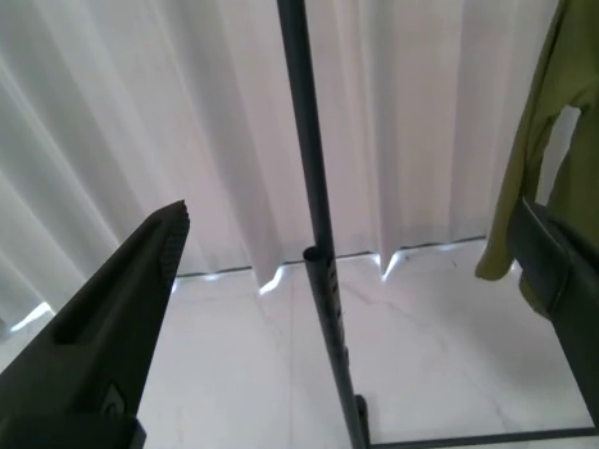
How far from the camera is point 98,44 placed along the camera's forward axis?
1.00m

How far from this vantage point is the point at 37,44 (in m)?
0.99

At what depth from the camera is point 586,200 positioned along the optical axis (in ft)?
1.71

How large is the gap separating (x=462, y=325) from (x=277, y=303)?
0.59 metres

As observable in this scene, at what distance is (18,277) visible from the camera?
1409 mm

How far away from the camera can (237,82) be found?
1.09 metres

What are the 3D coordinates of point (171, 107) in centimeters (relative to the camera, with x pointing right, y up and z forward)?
(-33.4, 30.5, 108.6)

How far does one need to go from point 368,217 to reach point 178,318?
28.44 inches

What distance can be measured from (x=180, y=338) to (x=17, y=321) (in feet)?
2.02

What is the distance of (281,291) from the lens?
1432mm

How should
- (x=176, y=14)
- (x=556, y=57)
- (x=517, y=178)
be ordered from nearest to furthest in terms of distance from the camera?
(x=556, y=57) → (x=517, y=178) → (x=176, y=14)

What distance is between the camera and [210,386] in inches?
47.49

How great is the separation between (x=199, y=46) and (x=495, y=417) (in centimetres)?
115.9

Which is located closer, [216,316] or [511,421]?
[511,421]

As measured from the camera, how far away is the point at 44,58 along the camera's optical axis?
1.02m

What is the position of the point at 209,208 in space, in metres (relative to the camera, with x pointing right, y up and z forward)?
(-0.286, 0.050, 1.328)

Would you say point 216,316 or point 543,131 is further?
point 216,316

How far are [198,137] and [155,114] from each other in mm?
144

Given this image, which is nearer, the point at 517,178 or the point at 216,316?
the point at 517,178

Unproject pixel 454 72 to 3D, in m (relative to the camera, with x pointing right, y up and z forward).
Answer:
(0.399, 0.392, 1.054)

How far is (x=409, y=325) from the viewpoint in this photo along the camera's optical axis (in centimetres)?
125.0

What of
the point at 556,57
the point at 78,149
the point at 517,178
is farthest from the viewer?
the point at 78,149

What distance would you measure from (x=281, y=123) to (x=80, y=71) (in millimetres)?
524
